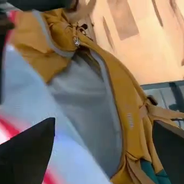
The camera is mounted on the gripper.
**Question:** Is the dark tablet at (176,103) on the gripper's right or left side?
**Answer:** Right, judging by the image.

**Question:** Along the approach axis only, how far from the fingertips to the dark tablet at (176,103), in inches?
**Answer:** Close to 8.0 inches.

